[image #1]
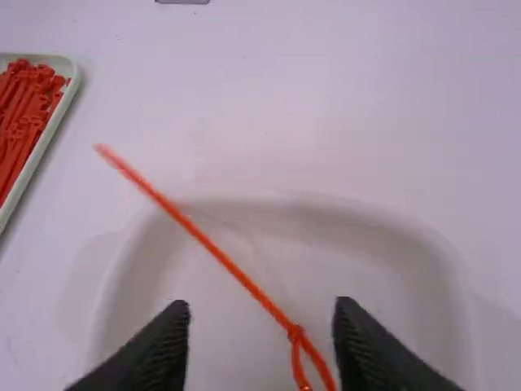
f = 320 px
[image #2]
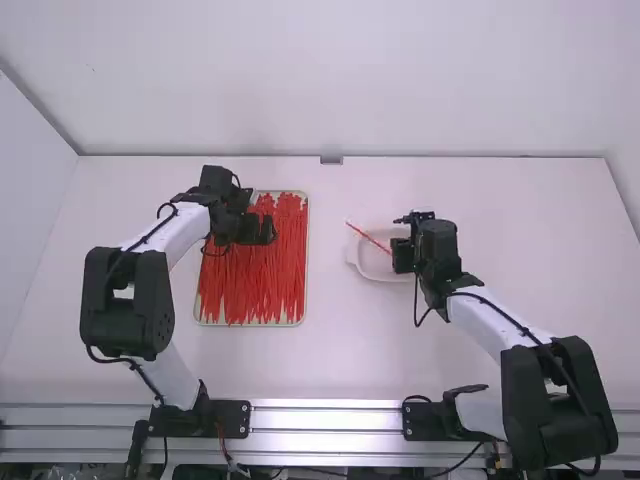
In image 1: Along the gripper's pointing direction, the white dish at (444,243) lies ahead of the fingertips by 102 mm.
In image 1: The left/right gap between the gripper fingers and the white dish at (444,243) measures 117 mm right.
